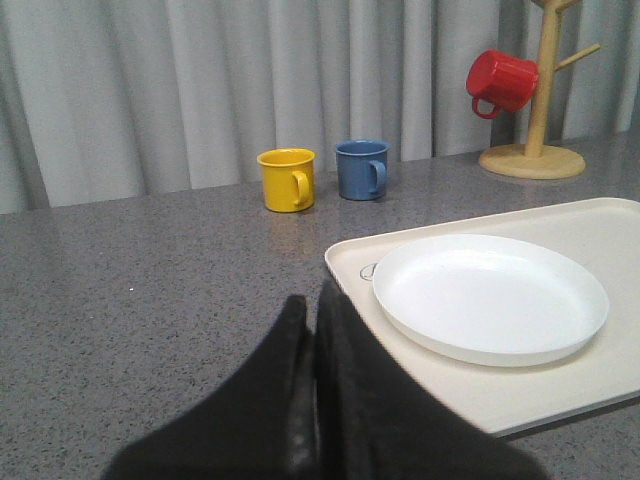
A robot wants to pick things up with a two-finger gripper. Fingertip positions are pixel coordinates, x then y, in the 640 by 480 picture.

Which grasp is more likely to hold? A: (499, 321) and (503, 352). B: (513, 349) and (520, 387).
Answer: B

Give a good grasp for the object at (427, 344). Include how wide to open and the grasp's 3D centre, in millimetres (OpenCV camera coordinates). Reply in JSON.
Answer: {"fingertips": [[350, 316], [415, 292]], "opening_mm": 67, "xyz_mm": [54, 74, 418]}

